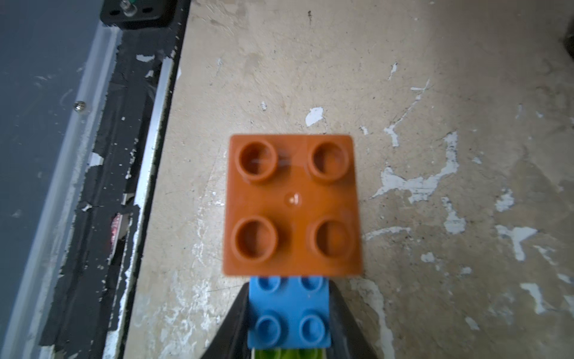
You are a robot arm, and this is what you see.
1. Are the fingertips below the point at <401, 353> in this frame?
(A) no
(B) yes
(A) no
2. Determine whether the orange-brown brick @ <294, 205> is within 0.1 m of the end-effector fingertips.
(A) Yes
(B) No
(A) Yes
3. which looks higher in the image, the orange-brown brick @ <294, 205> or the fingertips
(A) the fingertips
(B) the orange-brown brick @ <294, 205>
(B) the orange-brown brick @ <294, 205>
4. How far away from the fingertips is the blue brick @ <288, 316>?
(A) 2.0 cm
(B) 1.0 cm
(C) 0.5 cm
(A) 2.0 cm
